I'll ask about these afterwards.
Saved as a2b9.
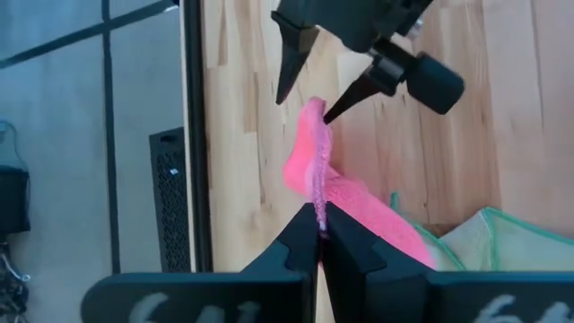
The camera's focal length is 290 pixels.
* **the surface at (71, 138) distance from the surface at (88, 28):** 0.7 m
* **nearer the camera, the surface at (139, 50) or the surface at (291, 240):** the surface at (291, 240)
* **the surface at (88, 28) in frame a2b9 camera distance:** 1.9 m
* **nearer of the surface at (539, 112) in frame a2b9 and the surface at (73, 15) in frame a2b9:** the surface at (539, 112) in frame a2b9
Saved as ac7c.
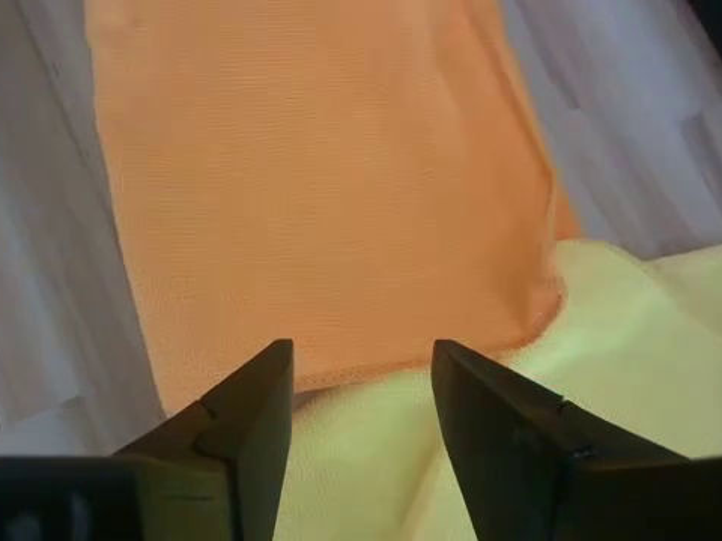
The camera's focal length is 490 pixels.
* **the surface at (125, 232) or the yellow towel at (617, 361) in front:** the surface at (125, 232)
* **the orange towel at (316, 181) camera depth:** 0.2 m
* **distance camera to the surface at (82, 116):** 0.2 m
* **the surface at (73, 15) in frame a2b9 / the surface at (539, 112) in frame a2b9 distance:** 2.5 m
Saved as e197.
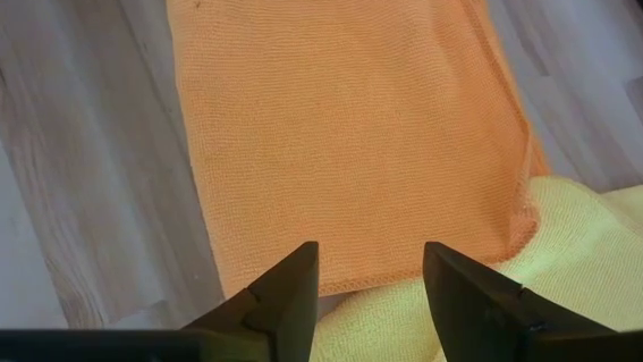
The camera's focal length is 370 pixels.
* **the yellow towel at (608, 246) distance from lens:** 0.2 m
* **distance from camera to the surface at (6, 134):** 0.2 m
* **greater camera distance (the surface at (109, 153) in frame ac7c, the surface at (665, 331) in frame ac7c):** the surface at (665, 331) in frame ac7c
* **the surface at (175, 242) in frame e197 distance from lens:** 0.2 m
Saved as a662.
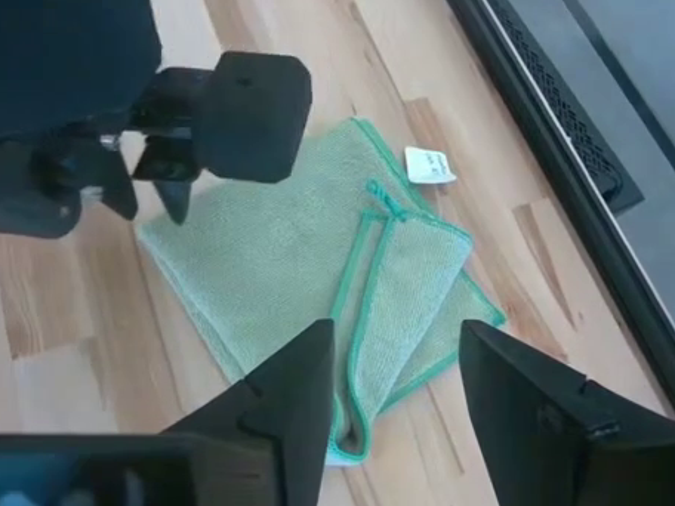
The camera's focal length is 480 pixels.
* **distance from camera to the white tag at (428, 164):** 0.4 m
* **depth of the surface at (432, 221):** 0.4 m
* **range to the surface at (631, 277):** 0.4 m
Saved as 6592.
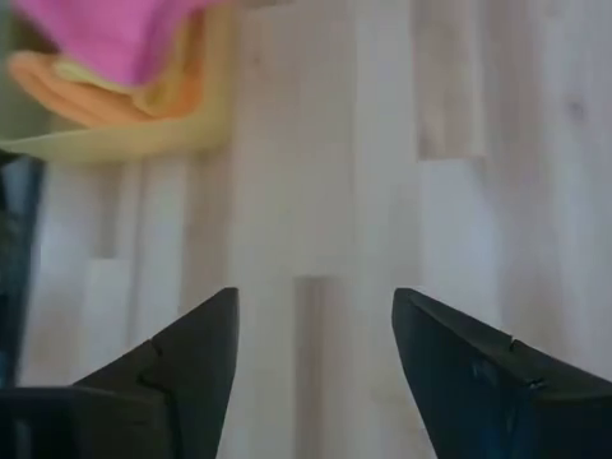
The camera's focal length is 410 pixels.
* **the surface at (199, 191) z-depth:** 0.3 m
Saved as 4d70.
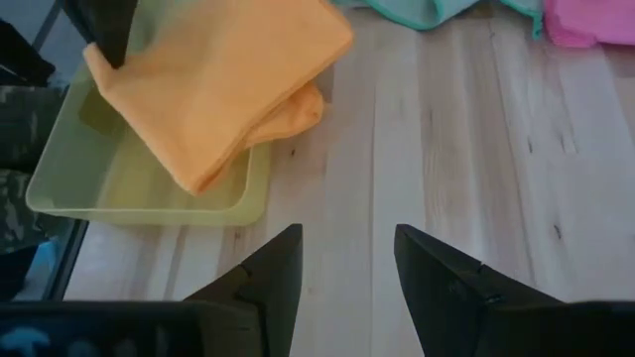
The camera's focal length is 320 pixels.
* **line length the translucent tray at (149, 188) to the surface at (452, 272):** 0.3 m
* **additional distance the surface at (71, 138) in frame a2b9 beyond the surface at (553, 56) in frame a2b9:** 1.6 m
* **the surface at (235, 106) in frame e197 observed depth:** 0.2 m
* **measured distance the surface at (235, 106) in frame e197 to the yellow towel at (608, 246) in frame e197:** 0.2 m
